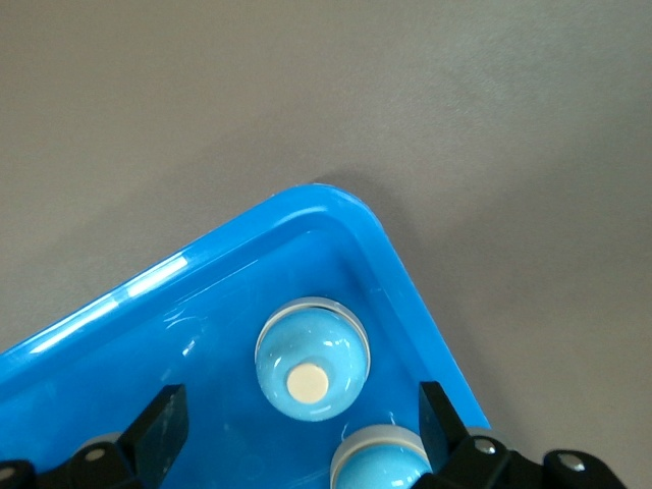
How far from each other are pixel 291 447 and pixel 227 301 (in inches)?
3.84

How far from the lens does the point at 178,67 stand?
0.214 meters

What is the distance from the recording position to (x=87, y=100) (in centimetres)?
21.8

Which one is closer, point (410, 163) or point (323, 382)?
point (323, 382)

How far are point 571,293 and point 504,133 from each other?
0.317 ft

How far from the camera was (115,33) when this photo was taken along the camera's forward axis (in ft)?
0.699

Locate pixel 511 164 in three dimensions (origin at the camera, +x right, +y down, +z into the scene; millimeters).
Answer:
(99, -44, 212)

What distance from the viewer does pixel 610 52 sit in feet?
0.667

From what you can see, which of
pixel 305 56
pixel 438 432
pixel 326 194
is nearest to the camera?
pixel 438 432

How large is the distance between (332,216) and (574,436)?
0.195 metres

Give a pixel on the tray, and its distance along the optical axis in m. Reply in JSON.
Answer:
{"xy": [336, 205], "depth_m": 0.182}

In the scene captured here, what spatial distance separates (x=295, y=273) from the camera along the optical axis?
8.73 inches

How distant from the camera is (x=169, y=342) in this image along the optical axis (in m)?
0.230

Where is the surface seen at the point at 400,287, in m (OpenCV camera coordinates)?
(0.034, 0.020, 0.187)

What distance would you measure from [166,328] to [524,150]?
22.4cm

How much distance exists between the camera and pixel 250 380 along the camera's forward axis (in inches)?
9.11

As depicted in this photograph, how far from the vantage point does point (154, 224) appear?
0.225 meters

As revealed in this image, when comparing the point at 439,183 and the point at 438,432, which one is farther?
the point at 439,183
